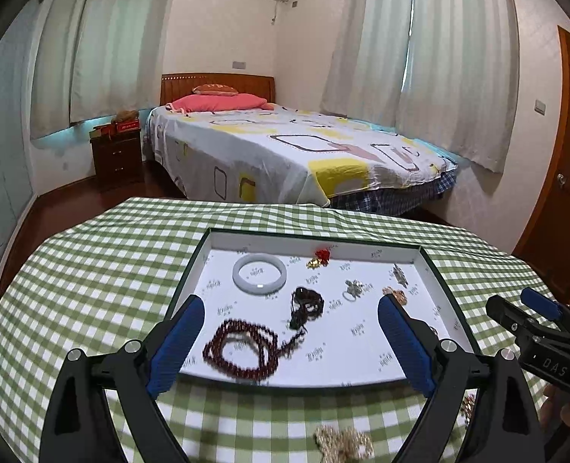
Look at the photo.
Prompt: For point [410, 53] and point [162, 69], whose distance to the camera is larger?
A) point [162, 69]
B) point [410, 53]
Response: A) point [162, 69]

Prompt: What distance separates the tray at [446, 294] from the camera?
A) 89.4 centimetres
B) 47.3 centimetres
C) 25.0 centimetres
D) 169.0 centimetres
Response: C) 25.0 centimetres

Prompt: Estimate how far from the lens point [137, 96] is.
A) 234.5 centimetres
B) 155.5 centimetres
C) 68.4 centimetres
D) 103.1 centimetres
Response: B) 155.5 centimetres

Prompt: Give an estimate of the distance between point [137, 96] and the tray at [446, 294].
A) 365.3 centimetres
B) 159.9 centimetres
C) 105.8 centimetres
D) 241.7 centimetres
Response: D) 241.7 centimetres

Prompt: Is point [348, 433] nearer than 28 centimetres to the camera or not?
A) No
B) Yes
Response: B) Yes

